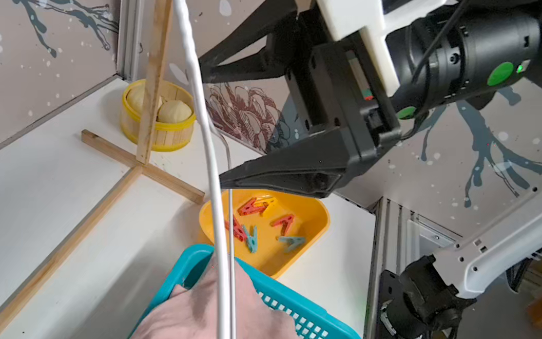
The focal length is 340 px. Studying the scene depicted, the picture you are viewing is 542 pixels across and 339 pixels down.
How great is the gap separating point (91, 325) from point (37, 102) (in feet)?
1.564

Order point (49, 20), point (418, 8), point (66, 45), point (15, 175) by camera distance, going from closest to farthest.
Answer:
point (418, 8), point (15, 175), point (49, 20), point (66, 45)

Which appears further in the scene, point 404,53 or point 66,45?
point 66,45

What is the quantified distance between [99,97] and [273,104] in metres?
0.412

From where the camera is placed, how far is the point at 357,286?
668 millimetres

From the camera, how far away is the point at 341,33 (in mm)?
155

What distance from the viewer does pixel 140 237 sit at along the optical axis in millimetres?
553

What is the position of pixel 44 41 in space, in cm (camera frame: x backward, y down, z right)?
(-64.0, -24.1, -45.4)

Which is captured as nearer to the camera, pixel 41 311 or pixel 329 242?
pixel 41 311

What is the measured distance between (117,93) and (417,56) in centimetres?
74.6

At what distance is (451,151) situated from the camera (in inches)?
31.21

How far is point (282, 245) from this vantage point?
2.147ft

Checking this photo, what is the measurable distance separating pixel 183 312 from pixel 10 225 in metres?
0.343

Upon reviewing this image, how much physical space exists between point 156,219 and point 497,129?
666 millimetres

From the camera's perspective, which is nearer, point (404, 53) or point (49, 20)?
point (404, 53)

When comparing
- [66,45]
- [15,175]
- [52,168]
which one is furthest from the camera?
[66,45]

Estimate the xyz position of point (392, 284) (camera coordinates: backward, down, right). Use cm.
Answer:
(-68.0, 20.2, 22.0)

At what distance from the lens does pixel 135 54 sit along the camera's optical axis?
876 mm

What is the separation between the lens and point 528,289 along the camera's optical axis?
0.830 m

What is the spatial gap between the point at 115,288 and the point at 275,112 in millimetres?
537

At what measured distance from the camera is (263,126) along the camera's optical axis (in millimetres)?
888

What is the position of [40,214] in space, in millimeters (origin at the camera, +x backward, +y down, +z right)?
(-507, 69, -374)

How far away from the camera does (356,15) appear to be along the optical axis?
14.7 centimetres
